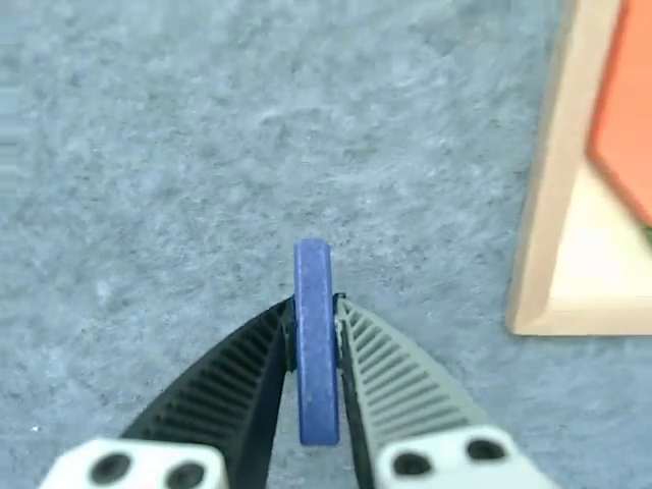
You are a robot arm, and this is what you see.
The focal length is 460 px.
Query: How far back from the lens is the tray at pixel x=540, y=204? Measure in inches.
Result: about 5.3 inches
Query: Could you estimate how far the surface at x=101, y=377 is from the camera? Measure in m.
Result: about 0.170 metres
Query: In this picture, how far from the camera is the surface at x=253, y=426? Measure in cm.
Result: about 8.8 centimetres
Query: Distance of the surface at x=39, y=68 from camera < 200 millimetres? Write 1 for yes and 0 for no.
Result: 1
